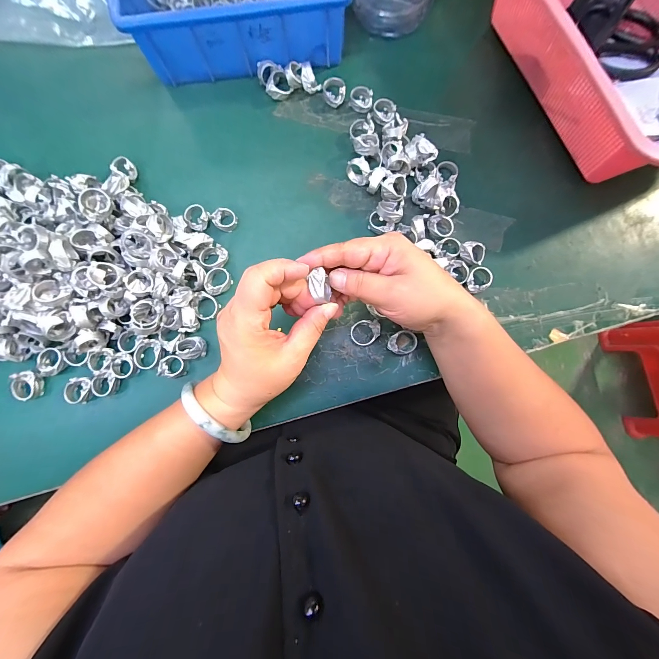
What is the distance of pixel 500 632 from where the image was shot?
0.130 m

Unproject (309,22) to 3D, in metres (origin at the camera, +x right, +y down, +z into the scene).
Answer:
(-0.021, -0.320, 0.295)

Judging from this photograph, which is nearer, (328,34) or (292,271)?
(292,271)

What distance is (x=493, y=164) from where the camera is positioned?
1.069 feet

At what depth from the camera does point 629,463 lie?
100.9 cm

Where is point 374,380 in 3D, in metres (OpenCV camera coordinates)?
(0.047, 0.054, 0.299)

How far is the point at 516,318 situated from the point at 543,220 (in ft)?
0.391

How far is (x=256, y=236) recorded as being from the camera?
321 mm

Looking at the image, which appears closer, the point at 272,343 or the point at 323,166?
the point at 272,343

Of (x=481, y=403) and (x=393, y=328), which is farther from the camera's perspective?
(x=393, y=328)

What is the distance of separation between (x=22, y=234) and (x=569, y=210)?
563 mm

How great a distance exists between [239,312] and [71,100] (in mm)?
415

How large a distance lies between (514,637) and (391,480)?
0.290 feet

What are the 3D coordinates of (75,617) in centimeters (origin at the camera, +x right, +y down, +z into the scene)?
(-15.3, 17.3, 17.1)

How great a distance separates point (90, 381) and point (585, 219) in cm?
56.5

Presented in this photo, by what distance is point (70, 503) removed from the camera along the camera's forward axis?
20.8 cm

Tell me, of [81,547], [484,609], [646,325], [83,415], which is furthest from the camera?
[646,325]

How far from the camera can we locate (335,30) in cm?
30.7

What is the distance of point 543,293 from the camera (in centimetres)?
30.6

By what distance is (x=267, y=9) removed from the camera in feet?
0.933

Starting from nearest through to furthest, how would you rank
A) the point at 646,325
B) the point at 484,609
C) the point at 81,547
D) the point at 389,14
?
the point at 484,609 < the point at 81,547 < the point at 389,14 < the point at 646,325

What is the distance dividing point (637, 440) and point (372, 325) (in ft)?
4.124

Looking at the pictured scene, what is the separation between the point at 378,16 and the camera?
0.344 m
